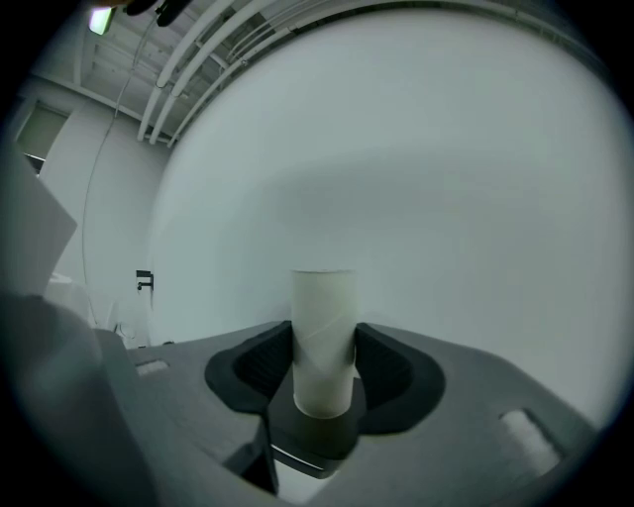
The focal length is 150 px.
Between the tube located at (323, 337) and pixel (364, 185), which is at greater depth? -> pixel (364, 185)
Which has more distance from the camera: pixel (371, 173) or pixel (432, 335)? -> pixel (371, 173)
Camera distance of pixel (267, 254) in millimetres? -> 196 mm
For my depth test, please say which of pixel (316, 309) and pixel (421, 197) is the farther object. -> pixel (421, 197)
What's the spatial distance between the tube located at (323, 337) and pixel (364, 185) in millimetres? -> 147 mm
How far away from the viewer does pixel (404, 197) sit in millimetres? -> 130 mm
